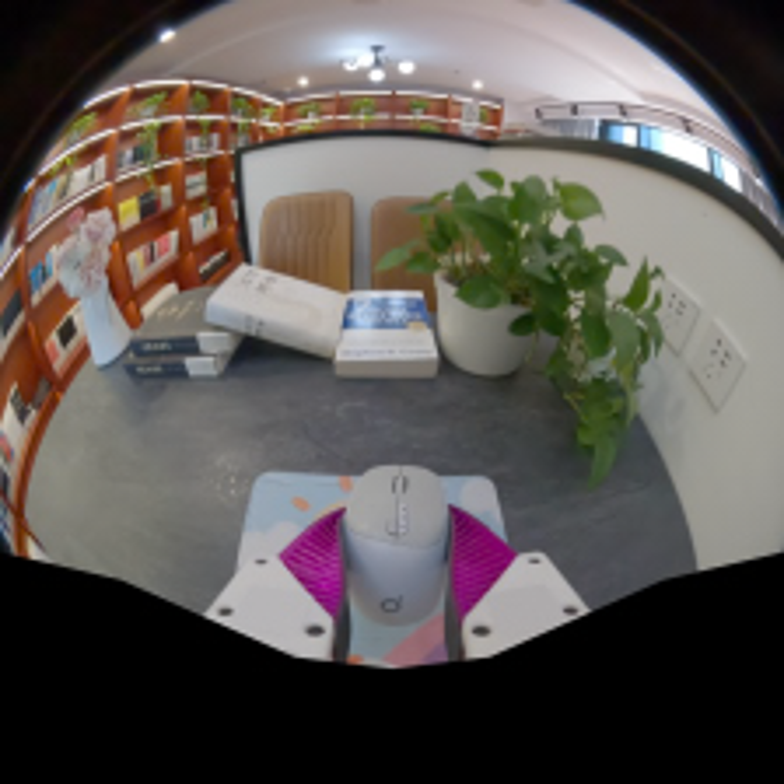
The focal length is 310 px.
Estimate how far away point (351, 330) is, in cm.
45.3
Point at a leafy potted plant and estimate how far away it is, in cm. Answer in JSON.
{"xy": [498, 257], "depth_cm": 23.9}
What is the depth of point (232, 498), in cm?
27.9
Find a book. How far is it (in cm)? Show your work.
Pixel: (386, 334)
Edges: (344, 334), (432, 334)
Size in the image = 432 − 344 = 88 px
Real size ≈ 12.9 cm
Distance = focal length × real size / size in the image = 310 × 12.9 / 88 = 45.4 cm
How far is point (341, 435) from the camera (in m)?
0.349
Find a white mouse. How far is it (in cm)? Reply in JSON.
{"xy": [397, 526], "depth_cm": 11.6}
